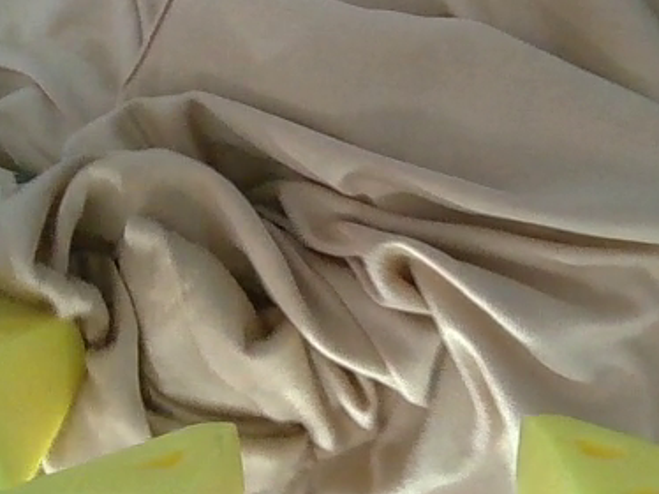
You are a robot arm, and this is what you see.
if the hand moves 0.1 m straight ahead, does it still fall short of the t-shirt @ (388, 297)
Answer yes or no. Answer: no
